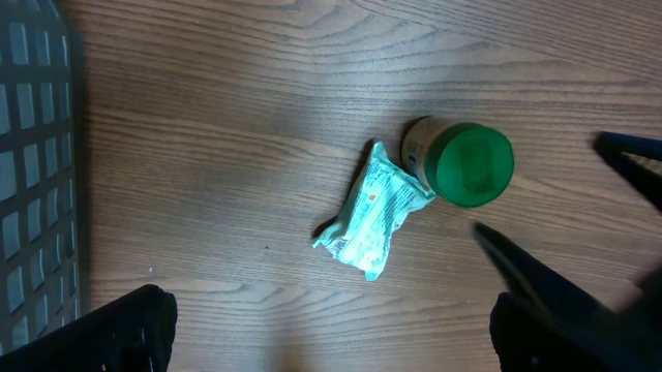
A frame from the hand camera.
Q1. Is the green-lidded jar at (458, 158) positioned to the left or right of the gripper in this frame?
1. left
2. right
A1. 2

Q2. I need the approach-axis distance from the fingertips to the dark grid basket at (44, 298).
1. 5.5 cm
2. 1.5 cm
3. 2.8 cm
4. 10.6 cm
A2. 4

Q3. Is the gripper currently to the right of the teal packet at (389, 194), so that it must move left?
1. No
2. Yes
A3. 1

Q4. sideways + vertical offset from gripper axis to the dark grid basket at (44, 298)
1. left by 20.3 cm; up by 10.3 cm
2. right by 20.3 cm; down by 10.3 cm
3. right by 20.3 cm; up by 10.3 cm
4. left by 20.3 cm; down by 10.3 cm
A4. 4

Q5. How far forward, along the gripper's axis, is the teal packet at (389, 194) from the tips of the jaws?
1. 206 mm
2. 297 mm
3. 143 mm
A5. 1

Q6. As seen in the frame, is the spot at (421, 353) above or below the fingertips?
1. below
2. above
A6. 1

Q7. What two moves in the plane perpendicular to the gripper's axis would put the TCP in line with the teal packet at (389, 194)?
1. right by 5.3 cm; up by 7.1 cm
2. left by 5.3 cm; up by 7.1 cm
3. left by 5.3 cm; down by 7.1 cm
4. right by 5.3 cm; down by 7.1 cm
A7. 4

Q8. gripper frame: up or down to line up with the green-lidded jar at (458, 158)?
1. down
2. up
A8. 1

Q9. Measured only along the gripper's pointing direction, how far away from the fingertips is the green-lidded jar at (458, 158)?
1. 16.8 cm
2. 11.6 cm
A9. 1

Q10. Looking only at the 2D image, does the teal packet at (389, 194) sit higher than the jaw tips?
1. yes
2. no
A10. 1

